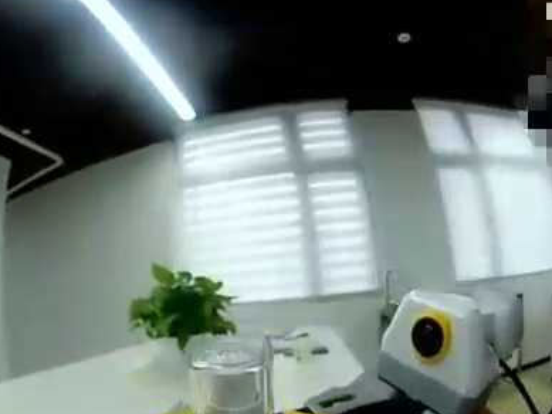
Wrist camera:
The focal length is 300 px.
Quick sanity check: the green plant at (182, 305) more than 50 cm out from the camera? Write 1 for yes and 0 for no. 1
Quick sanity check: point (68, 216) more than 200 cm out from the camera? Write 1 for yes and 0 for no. 1
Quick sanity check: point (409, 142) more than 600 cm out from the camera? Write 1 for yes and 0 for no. 0
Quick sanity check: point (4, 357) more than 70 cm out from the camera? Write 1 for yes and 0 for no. 1
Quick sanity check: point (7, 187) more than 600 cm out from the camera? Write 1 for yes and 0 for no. 0
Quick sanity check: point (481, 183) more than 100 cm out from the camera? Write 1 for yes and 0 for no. 1
